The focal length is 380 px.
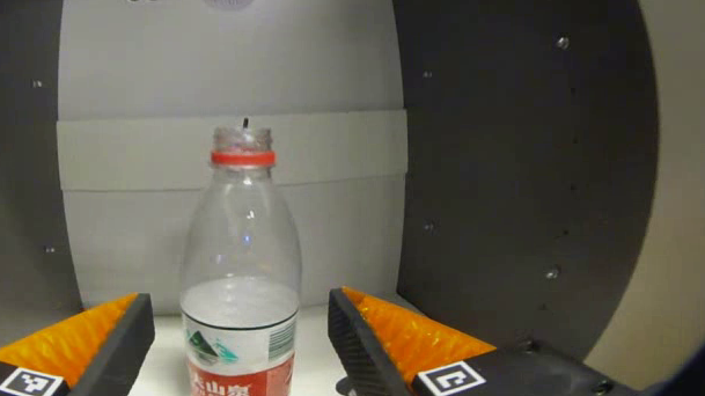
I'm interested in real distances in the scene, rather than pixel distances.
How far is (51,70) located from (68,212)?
158 mm

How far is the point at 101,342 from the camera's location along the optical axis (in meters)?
0.097

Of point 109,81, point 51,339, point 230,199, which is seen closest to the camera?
point 51,339

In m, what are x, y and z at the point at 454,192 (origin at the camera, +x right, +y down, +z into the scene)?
(0.093, -0.002, 0.328)

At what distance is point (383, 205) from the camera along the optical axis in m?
0.402

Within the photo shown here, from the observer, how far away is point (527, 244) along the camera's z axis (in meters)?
0.247

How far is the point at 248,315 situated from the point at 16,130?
22.5cm

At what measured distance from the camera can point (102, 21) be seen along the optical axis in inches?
9.71

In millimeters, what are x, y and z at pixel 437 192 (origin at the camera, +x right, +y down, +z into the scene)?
(82, -3, 354)

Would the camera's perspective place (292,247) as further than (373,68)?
No

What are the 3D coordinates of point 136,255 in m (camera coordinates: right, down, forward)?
(-0.200, 0.073, 0.311)

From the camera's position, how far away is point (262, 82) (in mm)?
324

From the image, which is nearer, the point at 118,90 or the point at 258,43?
the point at 118,90

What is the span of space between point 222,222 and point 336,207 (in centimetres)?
21.2

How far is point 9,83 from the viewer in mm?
164

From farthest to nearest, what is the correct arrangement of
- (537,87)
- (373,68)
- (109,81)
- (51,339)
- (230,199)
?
(373,68)
(109,81)
(537,87)
(230,199)
(51,339)

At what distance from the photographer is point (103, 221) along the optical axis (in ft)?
0.953

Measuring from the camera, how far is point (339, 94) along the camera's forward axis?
358 millimetres

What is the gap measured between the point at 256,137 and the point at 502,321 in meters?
0.247

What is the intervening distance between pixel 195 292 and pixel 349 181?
23.0 centimetres

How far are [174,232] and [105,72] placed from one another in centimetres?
18.5

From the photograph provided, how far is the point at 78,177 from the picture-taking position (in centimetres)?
26.9
